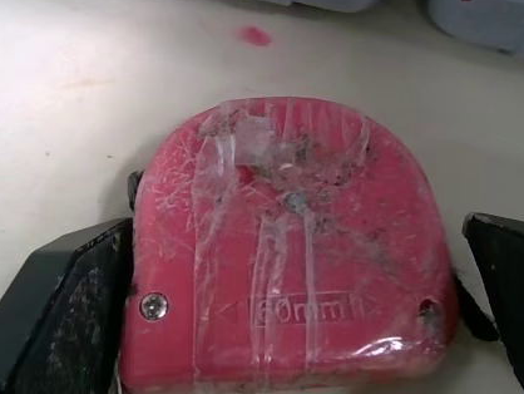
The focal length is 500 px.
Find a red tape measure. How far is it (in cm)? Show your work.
Pixel: (287, 246)
Opposite edges: (134, 254), (444, 230)
Size in pixels = √((444 − 134)² + (254 − 230)²) = 311 px
Real size ≈ 5.5 cm
Depth = focal length × real size / size in pixels = 500 × 5.5 / 311 = 8.8 cm
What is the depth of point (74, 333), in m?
0.070
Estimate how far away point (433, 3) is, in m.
0.136
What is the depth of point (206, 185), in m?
0.092
